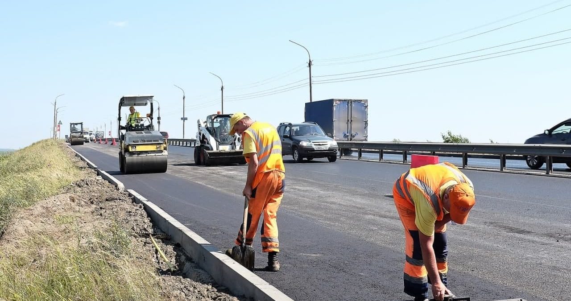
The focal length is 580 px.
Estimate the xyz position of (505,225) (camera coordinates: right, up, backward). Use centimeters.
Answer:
(342, -116, -902)

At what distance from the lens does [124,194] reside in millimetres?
13156

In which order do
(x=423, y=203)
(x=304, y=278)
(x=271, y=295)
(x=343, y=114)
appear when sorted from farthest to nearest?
1. (x=343, y=114)
2. (x=304, y=278)
3. (x=271, y=295)
4. (x=423, y=203)

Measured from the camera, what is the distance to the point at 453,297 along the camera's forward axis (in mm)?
4332

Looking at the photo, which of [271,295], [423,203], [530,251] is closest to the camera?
[423,203]

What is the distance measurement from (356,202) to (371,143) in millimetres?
15500

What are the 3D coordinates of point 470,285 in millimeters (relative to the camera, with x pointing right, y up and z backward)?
(1771, -1294, -5562)

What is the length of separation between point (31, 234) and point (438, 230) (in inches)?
233

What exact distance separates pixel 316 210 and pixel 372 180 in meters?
6.06

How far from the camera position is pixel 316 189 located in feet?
48.1

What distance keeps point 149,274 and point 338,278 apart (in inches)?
74.9

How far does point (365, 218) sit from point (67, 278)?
550 cm

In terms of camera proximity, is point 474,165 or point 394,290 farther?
point 474,165

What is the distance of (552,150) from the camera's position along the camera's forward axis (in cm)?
1786

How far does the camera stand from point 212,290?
558 cm

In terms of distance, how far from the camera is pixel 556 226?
8.78 meters

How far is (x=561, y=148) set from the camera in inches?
693

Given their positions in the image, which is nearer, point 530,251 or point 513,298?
point 513,298

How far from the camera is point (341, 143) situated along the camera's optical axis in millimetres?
30047

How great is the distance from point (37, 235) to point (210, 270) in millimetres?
2945

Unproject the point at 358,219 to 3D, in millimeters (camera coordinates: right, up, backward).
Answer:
(1237, -1158, -9789)

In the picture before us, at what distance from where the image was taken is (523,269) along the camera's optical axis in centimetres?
621

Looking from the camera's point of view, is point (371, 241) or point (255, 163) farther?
point (371, 241)
